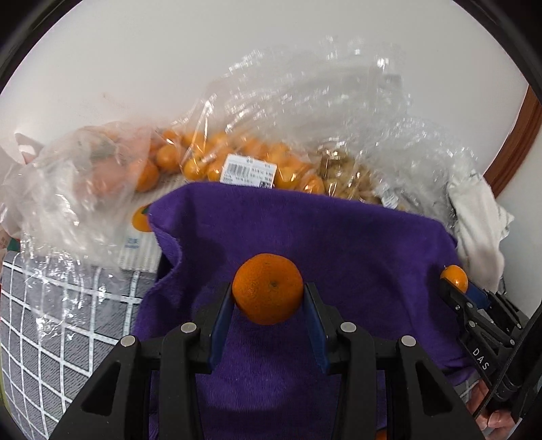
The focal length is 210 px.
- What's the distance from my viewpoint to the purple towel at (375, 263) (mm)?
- 200 mm
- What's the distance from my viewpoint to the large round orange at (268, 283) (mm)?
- 103 mm
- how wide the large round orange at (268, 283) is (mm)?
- 38 mm
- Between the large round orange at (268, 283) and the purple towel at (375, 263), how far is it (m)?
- 0.150 m
